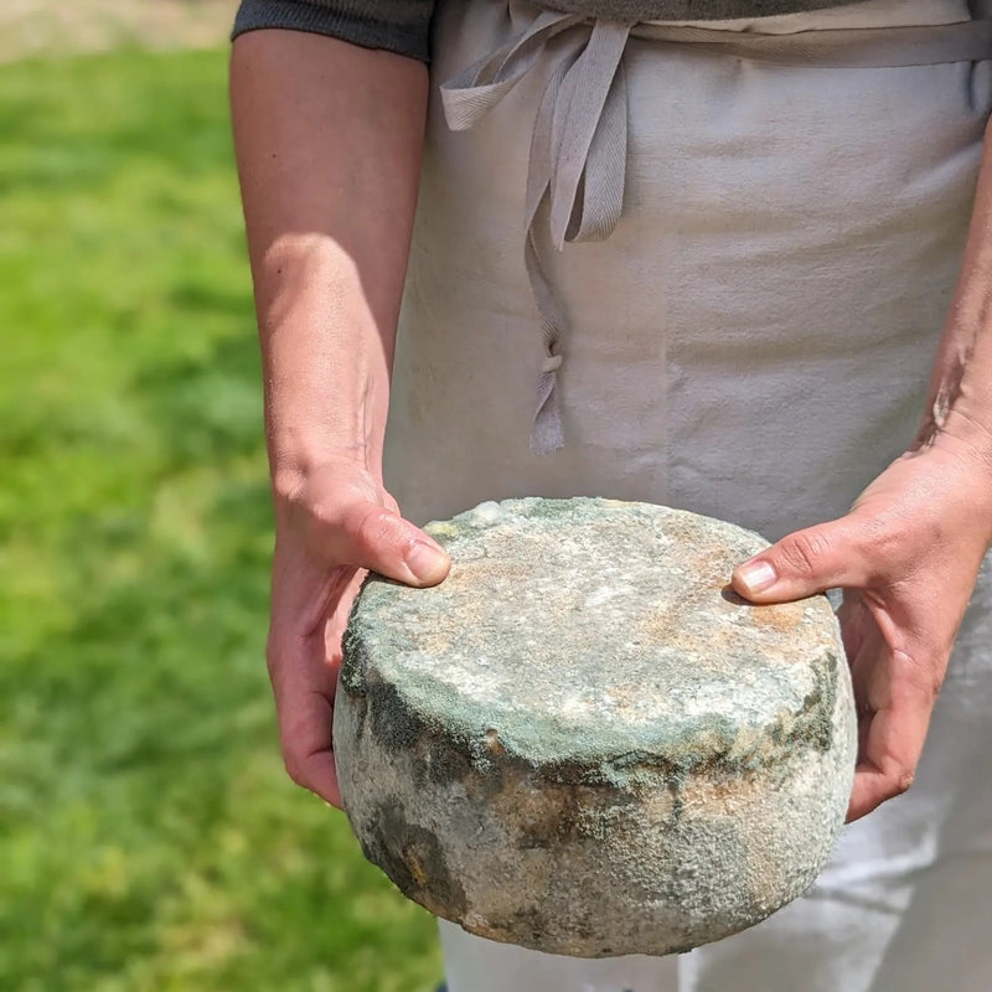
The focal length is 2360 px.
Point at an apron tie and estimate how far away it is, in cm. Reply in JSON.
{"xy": [557, 160], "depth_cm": 108.1}
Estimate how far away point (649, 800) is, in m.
0.898
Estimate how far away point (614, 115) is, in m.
1.078
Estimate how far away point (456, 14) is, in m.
1.155
